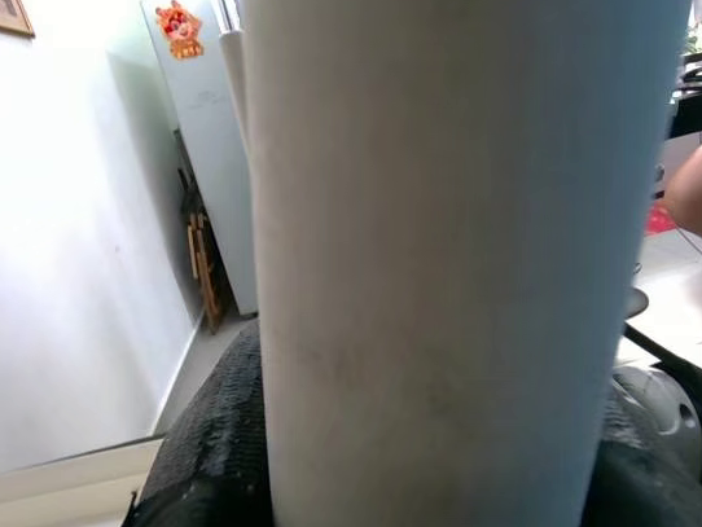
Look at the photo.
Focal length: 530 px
(1) Pick the nearer of the spot at x=306, y=97 and the spot at x=670, y=420.
Solution: the spot at x=306, y=97
(2) Tell me how far into the scene the spot at x=473, y=200 sits, measured from the camera. Use centimetres.
Solution: 5.2 cm
(3) depth of the spot at x=652, y=391
Use centimetres.
Solution: 25.0 cm
